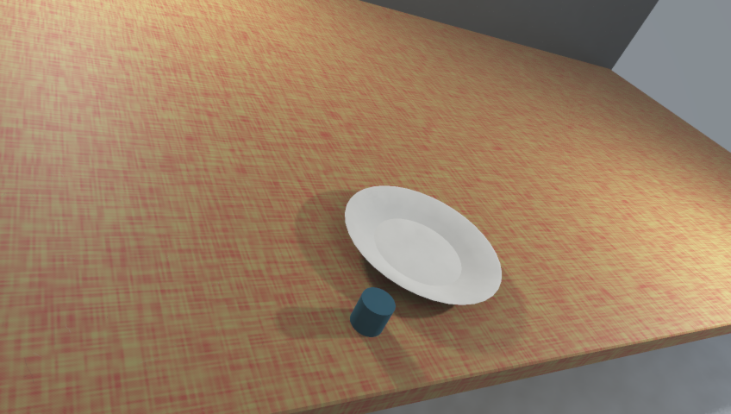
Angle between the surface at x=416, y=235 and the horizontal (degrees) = 0
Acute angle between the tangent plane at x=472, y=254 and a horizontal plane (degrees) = 25
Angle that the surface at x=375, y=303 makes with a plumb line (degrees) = 90
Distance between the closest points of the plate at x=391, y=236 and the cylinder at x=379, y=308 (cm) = 2.9
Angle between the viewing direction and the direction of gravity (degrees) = 57
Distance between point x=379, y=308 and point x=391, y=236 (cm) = 15.0
